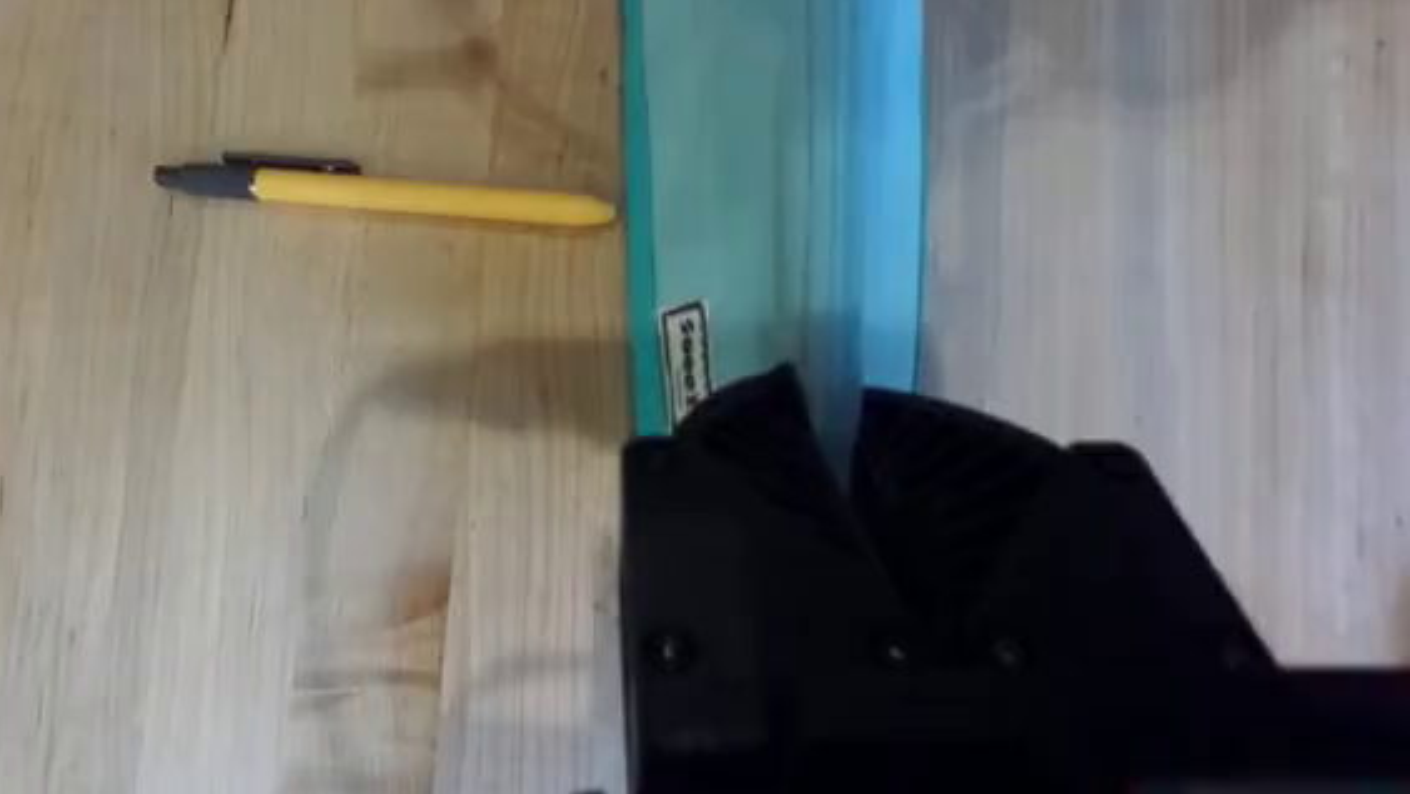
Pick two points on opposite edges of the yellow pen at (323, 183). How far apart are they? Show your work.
Real size: about 14.8 cm
Edge pixels: (156, 169), (615, 208)
Size in pixels = sqrt((615 - 156)^2 + (208 - 169)^2) = 461 px
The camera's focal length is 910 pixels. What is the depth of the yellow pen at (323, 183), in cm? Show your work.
Depth = focal length * real size / size in pixels = 910 * 14.8 / 461 = 29.2 cm
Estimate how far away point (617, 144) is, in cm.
29.1
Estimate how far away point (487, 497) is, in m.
0.28
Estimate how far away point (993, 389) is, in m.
0.28
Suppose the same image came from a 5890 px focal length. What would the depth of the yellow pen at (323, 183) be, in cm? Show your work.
Depth = focal length * real size / size in pixels = 5890 * 14.8 / 461 = 189.1 cm
